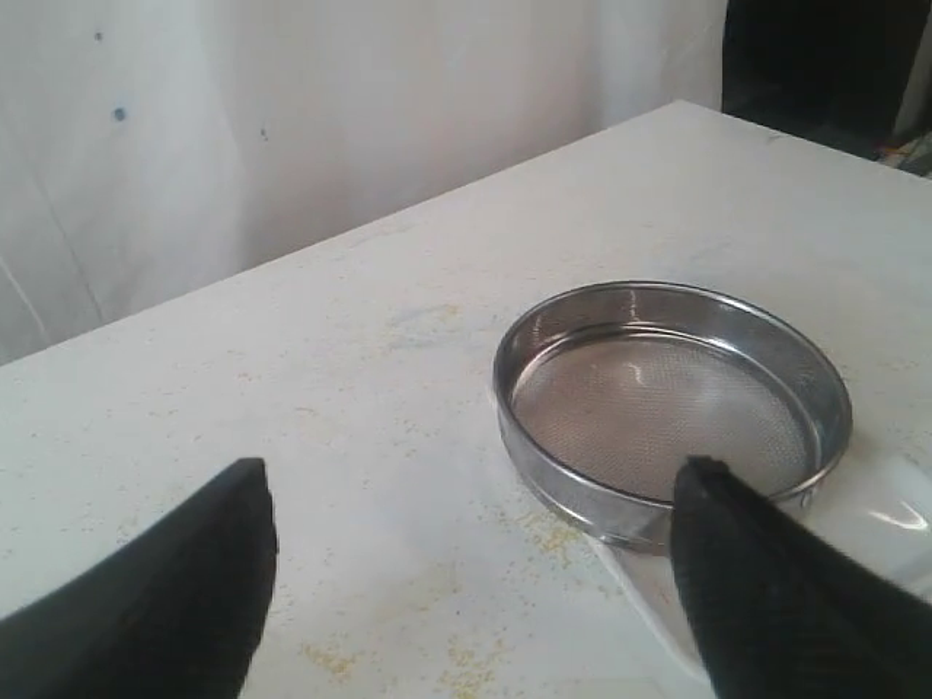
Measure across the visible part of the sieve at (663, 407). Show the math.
Actual size: about 20.6 cm
Opposite edges: (509, 453), (828, 360)
Apparent size = sqrt((828 - 509)^2 + (453 - 360)^2) = 332 px
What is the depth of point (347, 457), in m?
0.48
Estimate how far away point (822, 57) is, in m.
1.24
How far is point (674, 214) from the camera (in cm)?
72.1
